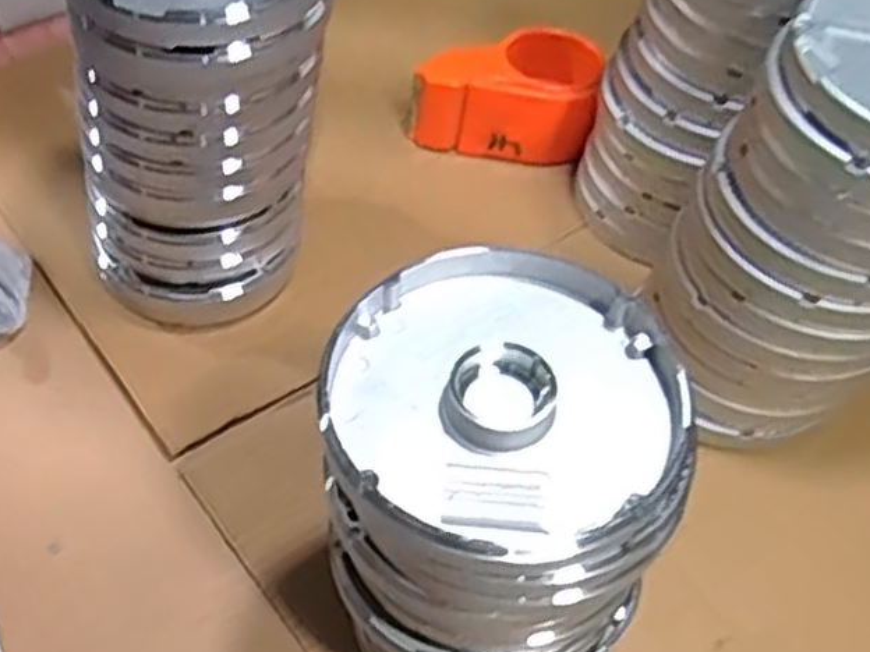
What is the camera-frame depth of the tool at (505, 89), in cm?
72.2
